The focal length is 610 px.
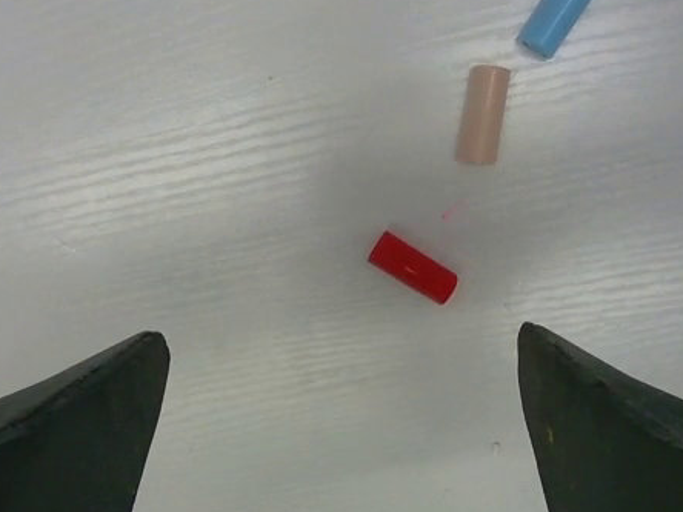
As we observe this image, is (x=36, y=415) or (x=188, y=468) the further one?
(x=188, y=468)

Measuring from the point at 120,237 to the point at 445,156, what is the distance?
0.392 ft

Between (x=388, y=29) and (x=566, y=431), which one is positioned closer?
(x=566, y=431)

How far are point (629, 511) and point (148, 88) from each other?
0.620 ft

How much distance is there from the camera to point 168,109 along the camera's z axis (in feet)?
0.69

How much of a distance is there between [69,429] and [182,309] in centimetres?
12.6

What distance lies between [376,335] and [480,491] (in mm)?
73

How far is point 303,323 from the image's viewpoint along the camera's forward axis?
0.22m

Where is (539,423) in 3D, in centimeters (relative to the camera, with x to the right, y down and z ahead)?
(4.3, 3.6, 13.0)

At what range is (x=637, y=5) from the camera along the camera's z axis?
185 millimetres

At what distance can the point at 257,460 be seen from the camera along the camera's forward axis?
0.24 meters

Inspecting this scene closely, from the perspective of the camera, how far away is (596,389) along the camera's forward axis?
98mm

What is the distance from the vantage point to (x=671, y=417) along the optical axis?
8.6cm

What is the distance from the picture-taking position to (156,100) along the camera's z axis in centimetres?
21.0

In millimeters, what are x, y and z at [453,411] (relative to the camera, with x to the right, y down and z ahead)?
(41, 57, 221)

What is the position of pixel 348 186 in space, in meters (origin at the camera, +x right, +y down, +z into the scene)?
(0.002, -0.024, 0.208)

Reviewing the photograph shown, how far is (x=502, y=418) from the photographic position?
0.22 meters

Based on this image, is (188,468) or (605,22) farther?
(188,468)

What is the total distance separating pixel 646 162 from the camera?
194mm

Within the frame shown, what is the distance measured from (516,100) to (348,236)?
0.07 m

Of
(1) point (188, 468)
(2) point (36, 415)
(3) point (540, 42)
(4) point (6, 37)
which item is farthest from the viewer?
(1) point (188, 468)

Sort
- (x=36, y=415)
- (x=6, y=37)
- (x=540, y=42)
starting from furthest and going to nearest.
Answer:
(x=6, y=37) > (x=540, y=42) > (x=36, y=415)

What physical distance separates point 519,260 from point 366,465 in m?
0.10
